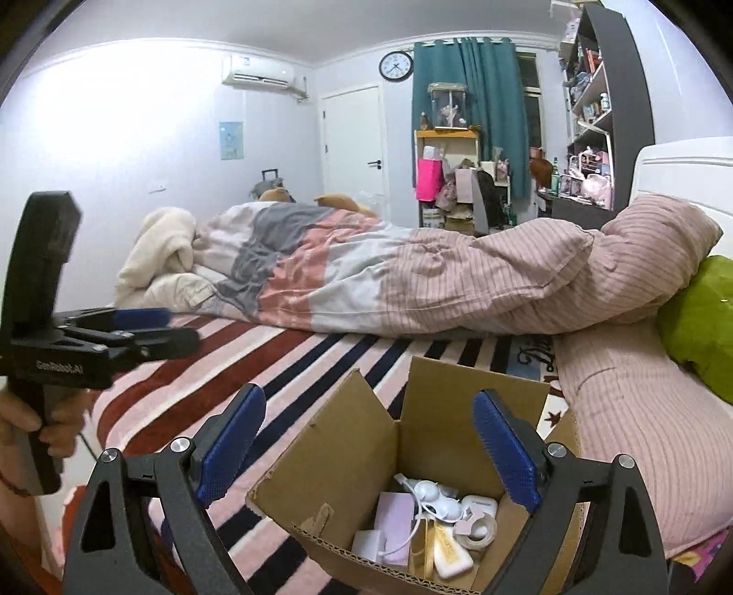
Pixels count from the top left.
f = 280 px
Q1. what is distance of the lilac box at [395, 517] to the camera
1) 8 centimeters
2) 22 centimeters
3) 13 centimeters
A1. 2)

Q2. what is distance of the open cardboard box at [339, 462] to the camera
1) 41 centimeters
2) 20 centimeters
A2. 2)

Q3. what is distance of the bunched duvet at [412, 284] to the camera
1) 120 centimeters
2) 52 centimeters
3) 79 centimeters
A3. 2)

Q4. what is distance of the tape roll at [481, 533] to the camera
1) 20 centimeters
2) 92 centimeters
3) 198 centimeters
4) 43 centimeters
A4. 1)

